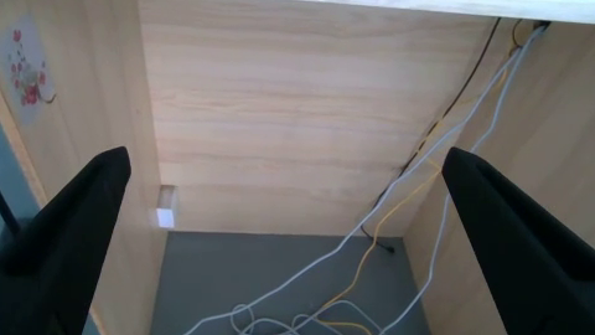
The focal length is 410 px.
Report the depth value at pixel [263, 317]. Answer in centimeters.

~103.5 cm

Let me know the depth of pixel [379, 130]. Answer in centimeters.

~96.8 cm

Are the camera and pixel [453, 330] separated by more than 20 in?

yes

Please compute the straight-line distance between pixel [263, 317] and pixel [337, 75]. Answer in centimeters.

~60.9 cm

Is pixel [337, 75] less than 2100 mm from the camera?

yes

